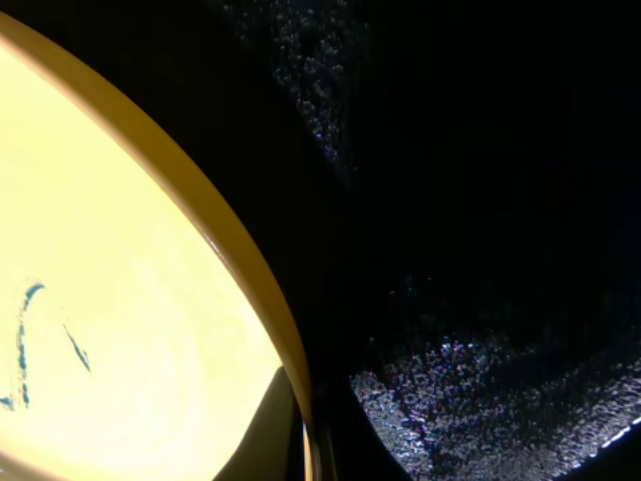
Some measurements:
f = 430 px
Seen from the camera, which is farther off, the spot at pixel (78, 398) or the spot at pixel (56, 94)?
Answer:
spot at pixel (78, 398)
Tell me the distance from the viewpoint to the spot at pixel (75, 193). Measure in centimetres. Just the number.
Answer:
9.1
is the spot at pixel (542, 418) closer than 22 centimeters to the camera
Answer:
yes
